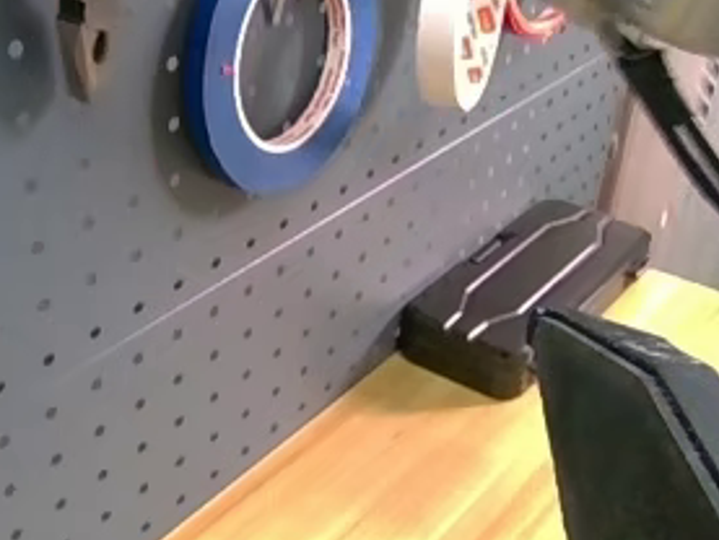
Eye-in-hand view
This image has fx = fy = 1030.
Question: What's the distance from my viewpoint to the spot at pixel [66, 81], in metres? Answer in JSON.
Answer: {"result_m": 0.34}

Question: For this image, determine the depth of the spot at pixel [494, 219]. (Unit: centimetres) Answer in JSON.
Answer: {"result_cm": 70}

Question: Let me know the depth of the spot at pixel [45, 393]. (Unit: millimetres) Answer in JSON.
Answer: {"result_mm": 380}

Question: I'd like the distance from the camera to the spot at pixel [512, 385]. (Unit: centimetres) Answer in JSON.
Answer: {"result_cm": 60}

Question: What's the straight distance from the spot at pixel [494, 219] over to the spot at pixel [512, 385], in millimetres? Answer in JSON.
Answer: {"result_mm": 142}

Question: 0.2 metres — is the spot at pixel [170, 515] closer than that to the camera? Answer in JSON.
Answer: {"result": false}

